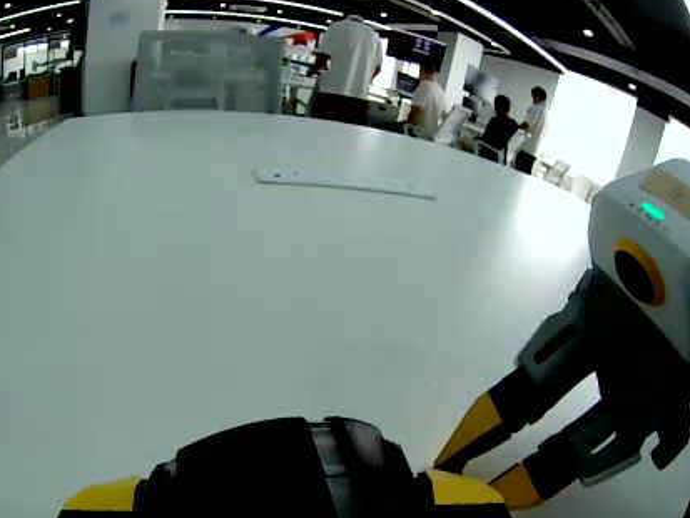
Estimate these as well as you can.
Depth reading at the black tape measure case near x=281, y=505? 2.5 inches
What's the range from the camera to the point at x=587, y=279? 6.8 inches
Give me the depth of the point at x=278, y=346. 8.3 inches
Work out how far the point at x=164, y=223 is from the camera's viewpoint. 11.9 inches
Give the depth of the point at x=201, y=102 relative to the camera. 36.8 inches
At what distance from the camera does the point at x=423, y=117 appear? 113.5 inches
Estimate the distance between the camera and the point at x=415, y=326. 10.4 inches
